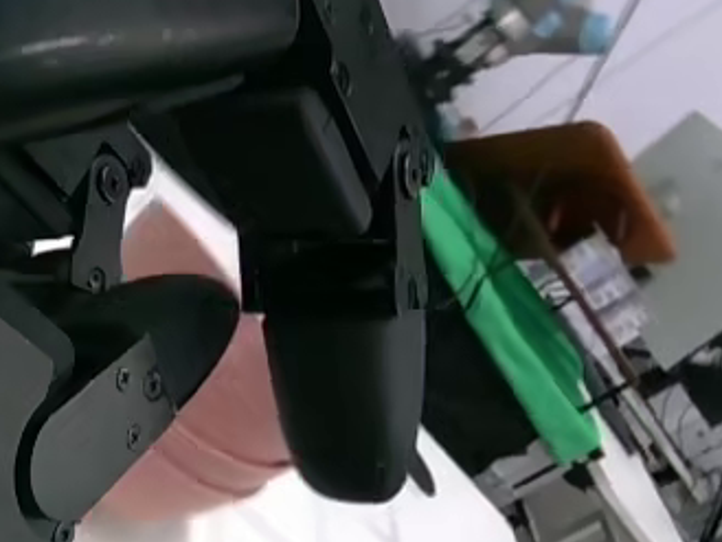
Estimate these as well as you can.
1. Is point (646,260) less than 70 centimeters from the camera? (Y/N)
N
